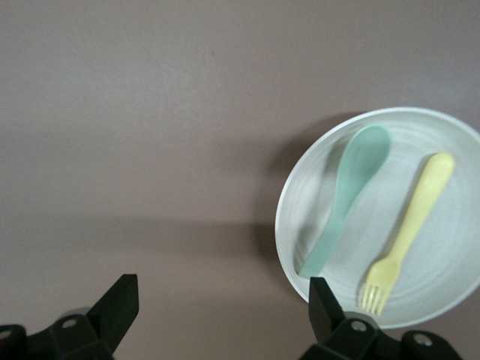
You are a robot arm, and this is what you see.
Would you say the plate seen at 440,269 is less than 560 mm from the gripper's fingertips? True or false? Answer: True.
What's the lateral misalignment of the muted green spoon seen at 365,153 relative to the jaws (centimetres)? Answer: 11.6 cm right.
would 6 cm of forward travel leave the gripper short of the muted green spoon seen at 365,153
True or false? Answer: True.
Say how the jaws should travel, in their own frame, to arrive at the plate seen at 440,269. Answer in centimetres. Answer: 20.5 cm right, 3.3 cm down, 11.6 cm forward.
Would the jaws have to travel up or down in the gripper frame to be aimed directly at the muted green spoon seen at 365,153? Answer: Up.
